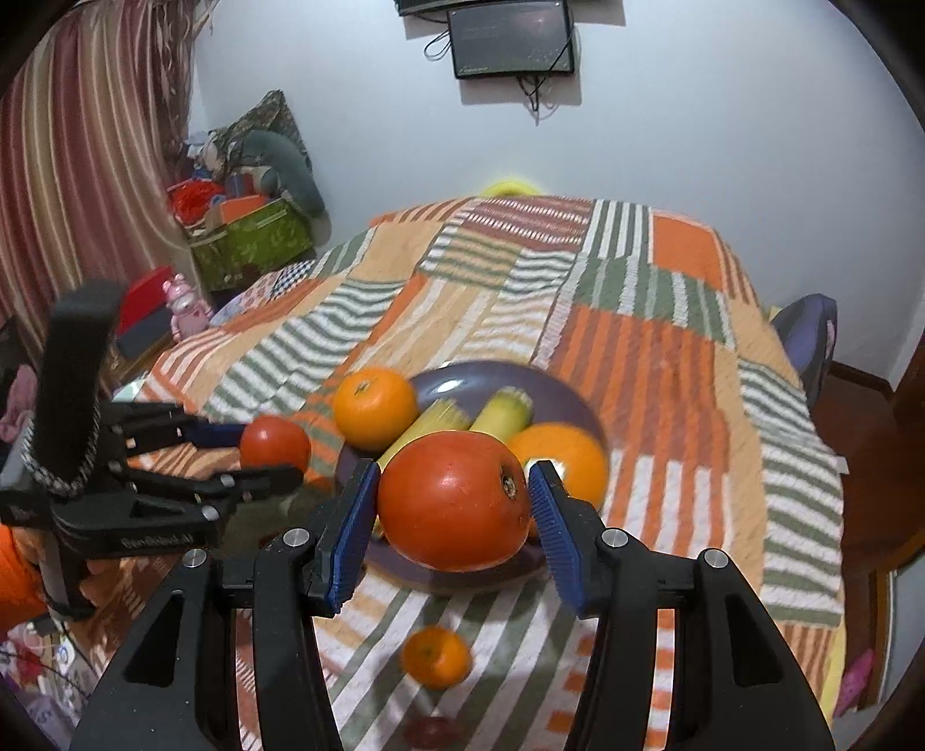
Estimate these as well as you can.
The larger tomato @ 454,501 measures 0.047 metres across.
The actual distance between the larger tomato @ 454,501 and the plate @ 470,384 is close to 0.201 metres.
Of the green box @ 271,235 and the larger tomato @ 454,501, the one nearer the lens is the larger tomato.
From the viewpoint of this photo, the plate @ 470,384 is 0.292 metres away.
